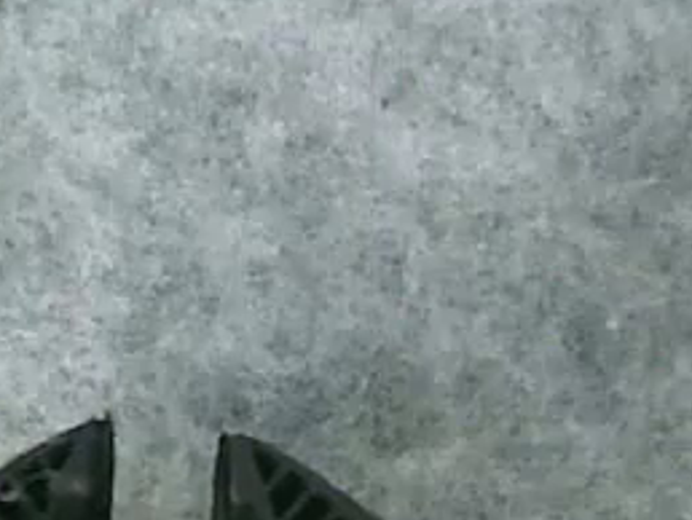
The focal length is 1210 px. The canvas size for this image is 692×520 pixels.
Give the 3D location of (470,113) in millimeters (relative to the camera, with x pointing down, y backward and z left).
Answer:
(-17, -146, -15)

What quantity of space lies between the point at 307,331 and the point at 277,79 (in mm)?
30

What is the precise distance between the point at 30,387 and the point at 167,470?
0.02 meters

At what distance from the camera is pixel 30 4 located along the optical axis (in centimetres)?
14.2

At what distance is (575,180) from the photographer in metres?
0.15

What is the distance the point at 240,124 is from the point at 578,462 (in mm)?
56

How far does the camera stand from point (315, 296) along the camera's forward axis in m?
0.14

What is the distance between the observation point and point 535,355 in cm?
14.3

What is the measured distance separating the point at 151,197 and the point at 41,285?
1.7 cm

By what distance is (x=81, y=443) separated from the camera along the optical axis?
120 millimetres

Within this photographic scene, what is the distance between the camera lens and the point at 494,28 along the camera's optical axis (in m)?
0.15

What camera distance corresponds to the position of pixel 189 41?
0.14 m

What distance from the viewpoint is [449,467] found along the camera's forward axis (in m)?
0.14

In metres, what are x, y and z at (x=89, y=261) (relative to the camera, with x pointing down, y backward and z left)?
(0.000, -0.140, 0.030)

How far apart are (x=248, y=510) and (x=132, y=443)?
0.03m

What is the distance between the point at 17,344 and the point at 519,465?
60 mm

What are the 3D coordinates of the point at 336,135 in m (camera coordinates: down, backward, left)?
(-0.015, -0.144, 0.001)

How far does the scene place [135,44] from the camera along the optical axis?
143mm
